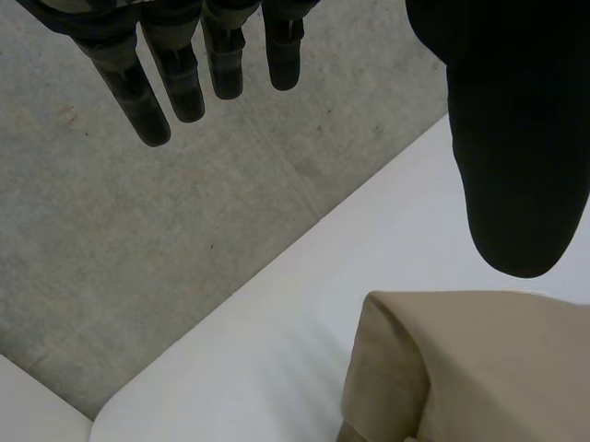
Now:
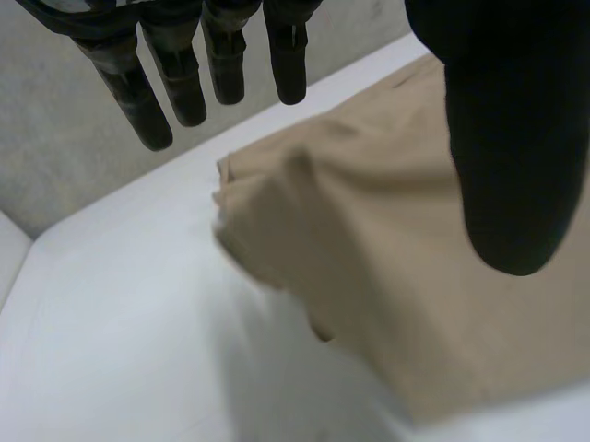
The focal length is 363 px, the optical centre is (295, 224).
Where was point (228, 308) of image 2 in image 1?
out of view
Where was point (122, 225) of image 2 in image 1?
[181, 399]
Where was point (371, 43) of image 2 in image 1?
[379, 160]
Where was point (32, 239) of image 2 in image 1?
[91, 421]
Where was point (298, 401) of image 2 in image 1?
out of view
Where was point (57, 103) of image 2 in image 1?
[106, 283]
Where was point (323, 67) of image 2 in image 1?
[340, 191]
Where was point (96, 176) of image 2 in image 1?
[145, 341]
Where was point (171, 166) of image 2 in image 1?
[216, 317]
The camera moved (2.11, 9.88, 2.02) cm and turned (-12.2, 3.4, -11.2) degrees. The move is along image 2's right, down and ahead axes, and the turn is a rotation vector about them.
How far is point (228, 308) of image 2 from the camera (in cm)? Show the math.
Match in image 1: out of view, so can't triangulate
Estimated depth ≈ 30.0 cm
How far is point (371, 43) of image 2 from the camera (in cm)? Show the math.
Match in image 1: (379, 160)
Lens distortion: small
With the camera's turn undone = (379, 160) rotated by (12.2, -3.4, 11.2) degrees = (380, 95)
Parallax in y = 95 − 43 = 52 px
Pixels from centre = 95 − 224 = -129 px
Depth = (focal length × move down − pixels from centre × move ahead) / parallax = (363 × 9.88 − (-129) × 2.02) / 52 = (3586.44 − (-260.58)) / 52 = 3847.02 / 52 = 74.0 cm
